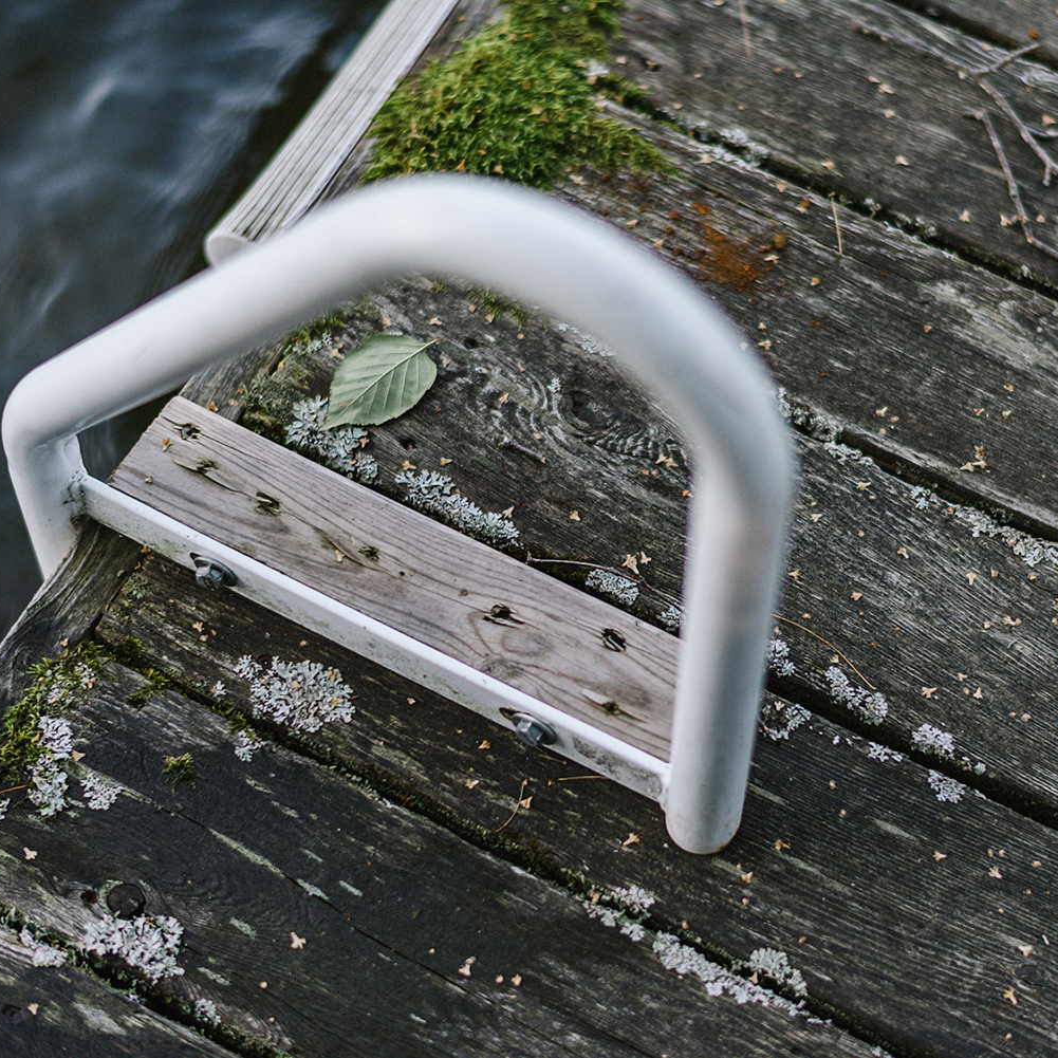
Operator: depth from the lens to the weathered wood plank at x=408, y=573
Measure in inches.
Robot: 31.3
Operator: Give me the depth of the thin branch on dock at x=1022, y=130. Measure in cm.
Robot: 98.0
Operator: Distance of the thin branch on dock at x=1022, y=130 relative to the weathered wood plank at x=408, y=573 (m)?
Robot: 0.546
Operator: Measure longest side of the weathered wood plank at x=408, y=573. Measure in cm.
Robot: 34.5
